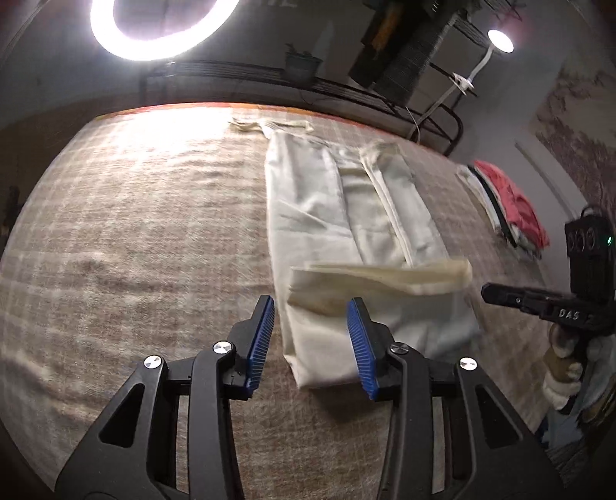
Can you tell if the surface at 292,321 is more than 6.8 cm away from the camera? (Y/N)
Y.
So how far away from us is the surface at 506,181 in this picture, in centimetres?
36.3 cm.
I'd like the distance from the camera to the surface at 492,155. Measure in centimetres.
104.4 cm.
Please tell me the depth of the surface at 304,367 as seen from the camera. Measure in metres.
0.146 m.
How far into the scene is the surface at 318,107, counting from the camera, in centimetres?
118.2 cm.
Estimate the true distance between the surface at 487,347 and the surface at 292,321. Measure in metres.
0.249 m.
